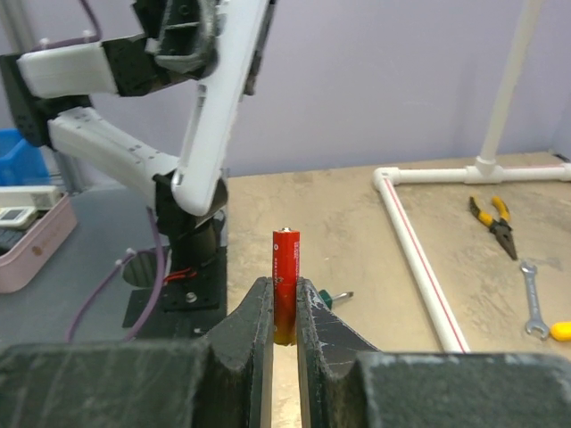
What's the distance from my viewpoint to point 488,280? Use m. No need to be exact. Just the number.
0.50
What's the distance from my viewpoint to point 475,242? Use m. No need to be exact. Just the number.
0.57
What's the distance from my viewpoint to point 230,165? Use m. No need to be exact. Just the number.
0.81
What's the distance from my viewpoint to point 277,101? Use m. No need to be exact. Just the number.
0.75
